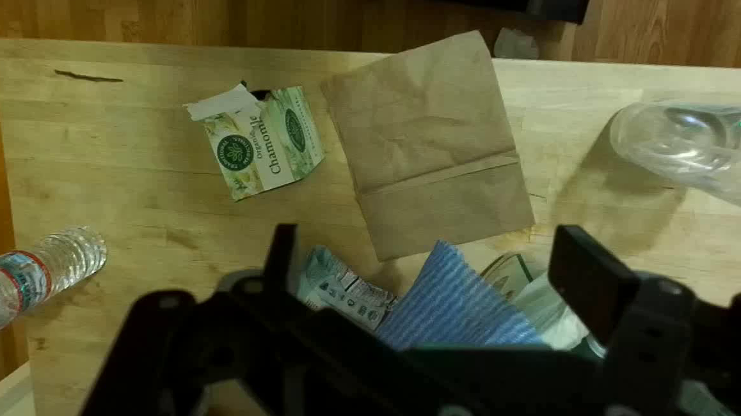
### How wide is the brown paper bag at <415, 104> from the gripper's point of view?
around 6.5 inches

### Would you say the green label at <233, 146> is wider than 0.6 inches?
yes

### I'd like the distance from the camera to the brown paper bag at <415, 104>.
around 18.7 inches

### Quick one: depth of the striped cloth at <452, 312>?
around 12.5 inches

